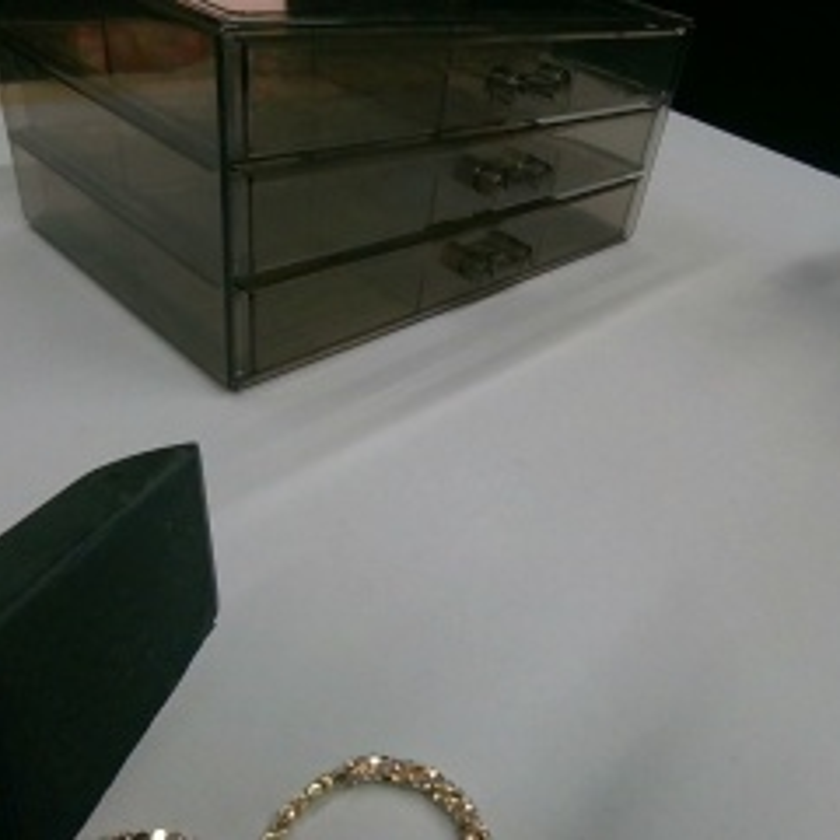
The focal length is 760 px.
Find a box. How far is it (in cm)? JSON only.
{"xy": [306, 166], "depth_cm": 21.2}
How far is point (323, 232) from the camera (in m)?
0.230
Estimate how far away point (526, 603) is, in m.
0.196
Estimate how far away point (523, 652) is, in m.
0.184
